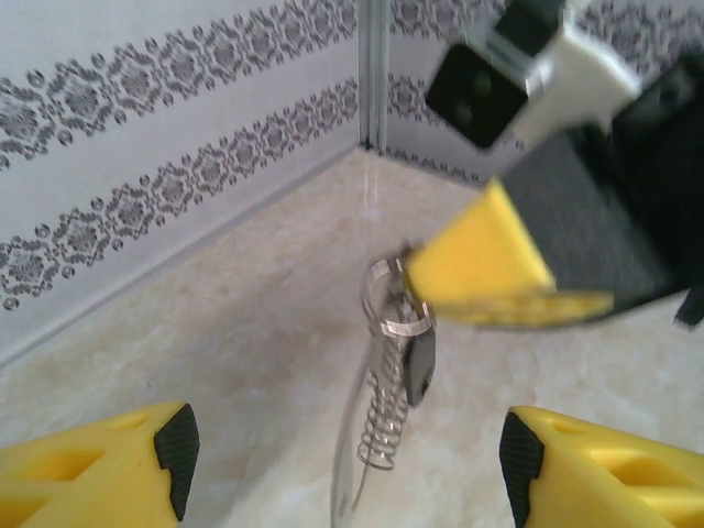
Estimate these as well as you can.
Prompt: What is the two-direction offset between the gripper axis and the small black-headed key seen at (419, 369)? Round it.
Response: 3cm right and 3cm down

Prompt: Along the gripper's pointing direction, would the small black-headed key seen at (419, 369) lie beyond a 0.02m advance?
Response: yep

